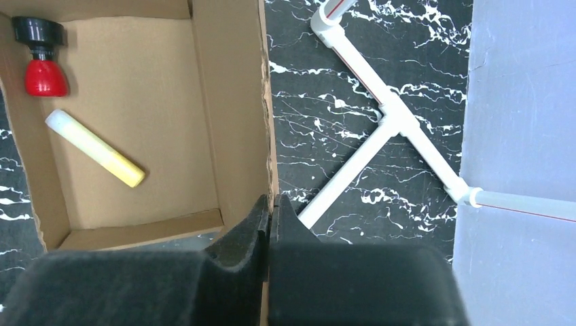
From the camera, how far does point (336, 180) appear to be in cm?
43.6

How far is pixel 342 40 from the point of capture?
42.1 centimetres

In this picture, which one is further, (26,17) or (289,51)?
(289,51)

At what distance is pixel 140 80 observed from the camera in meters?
0.36

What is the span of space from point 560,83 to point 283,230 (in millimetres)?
510

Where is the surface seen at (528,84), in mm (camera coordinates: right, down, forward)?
(365, -124, 443)

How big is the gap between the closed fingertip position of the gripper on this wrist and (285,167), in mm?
287

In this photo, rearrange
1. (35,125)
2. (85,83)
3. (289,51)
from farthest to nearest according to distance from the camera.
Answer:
1. (289,51)
2. (85,83)
3. (35,125)

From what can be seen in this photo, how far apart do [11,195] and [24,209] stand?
2.1 cm

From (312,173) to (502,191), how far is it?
31.0 centimetres

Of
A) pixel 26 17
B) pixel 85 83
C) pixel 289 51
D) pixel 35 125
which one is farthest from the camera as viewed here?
pixel 289 51

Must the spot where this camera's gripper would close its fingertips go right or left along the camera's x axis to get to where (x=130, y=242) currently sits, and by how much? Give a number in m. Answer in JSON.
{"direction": "left", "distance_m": 0.171}

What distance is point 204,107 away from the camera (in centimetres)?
38.4

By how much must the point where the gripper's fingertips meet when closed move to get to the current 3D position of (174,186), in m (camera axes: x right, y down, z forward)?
(-0.141, 0.009, 0.232)

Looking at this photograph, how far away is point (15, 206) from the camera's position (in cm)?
34.0

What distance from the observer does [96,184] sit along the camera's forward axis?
355 mm

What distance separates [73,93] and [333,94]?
33.9 centimetres

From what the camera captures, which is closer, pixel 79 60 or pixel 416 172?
pixel 79 60

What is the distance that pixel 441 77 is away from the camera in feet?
1.69

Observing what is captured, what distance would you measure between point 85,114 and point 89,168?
0.07 m

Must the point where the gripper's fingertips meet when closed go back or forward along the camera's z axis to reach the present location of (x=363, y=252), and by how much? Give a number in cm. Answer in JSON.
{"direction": "back", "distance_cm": 11.6}

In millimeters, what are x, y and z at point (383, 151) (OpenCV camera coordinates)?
(156, -23, 484)

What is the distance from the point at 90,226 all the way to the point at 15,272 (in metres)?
0.09

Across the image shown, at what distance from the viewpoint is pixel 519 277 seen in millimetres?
439

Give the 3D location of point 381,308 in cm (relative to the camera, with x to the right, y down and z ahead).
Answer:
(0.9, 1.4, 2.9)

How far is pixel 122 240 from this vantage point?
1.103 ft

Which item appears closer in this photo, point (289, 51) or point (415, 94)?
point (289, 51)
